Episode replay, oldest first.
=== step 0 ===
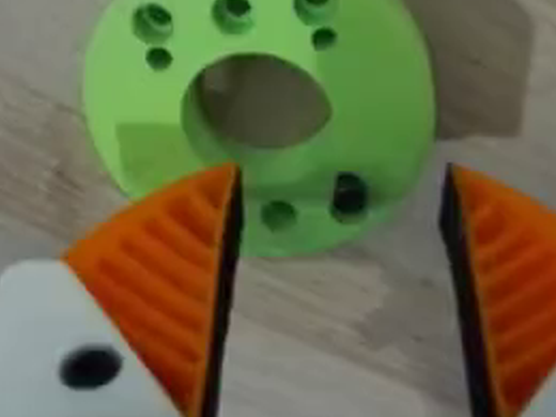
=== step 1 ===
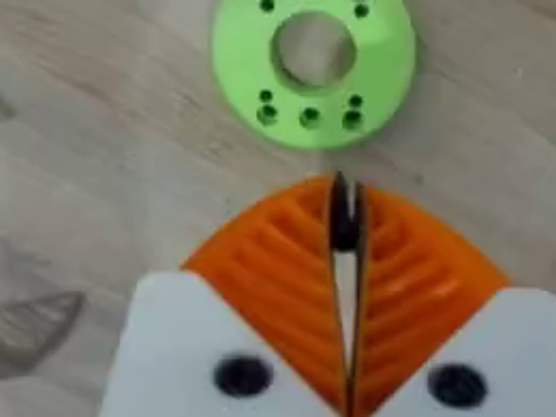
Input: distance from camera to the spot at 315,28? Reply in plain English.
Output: The estimated depth of the spot at 315,28 from the camera is 351mm.
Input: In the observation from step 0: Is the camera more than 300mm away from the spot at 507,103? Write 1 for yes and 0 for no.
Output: 0
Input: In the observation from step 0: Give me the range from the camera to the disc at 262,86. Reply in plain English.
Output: Seen from the camera, the disc at 262,86 lies at a depth of 213mm.
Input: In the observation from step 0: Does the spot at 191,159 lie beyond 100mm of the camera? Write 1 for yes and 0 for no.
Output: 1
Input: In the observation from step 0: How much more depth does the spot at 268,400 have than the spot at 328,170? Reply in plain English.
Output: Seen from the camera, the spot at 268,400 lies further off than the spot at 328,170 by about 79mm.
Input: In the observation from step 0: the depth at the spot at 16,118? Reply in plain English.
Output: The camera is separated from the spot at 16,118 by 227mm.
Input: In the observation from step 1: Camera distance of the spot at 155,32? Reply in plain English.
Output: The spot at 155,32 appears at a camera distance of 360mm.
